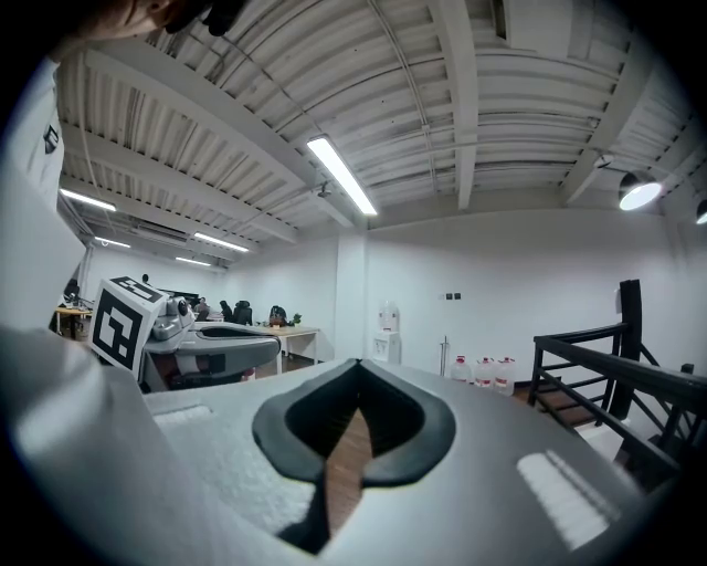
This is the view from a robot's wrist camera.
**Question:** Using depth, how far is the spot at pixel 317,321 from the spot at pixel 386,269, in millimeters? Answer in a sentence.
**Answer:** A string stretched from the spot at pixel 317,321 to the spot at pixel 386,269 would measure 1621 mm.

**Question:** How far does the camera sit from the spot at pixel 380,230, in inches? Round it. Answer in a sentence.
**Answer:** From the lens, the spot at pixel 380,230 is about 108 in away.

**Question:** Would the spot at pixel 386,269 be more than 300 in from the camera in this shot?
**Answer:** no

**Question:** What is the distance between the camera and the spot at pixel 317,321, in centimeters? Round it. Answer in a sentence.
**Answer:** The camera is separated from the spot at pixel 317,321 by 310 cm.

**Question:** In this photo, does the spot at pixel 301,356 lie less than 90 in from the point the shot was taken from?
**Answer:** no

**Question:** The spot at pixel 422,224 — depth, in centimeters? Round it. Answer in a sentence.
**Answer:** The spot at pixel 422,224 sits 243 cm from the camera.

